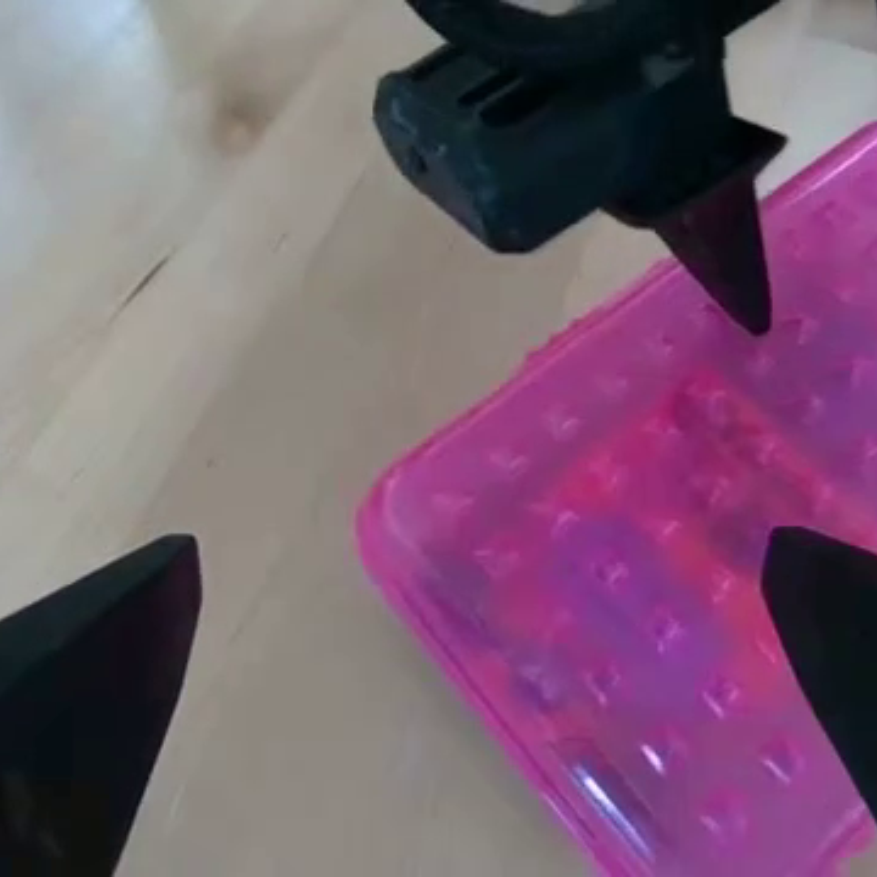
What's the forward offset of the lid near (678, 549) from the fingertips along the tool axis? Roughly 0.089 m.
The lid near (678, 549) is on the left or the right of the end effector? Should be right.
